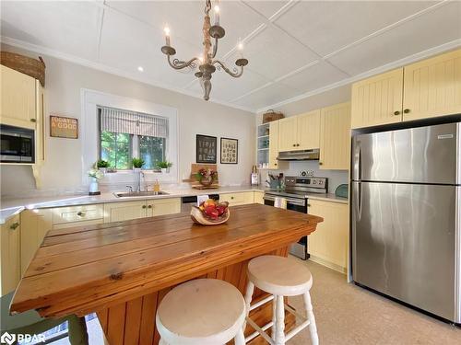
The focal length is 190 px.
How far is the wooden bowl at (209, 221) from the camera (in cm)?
120.5
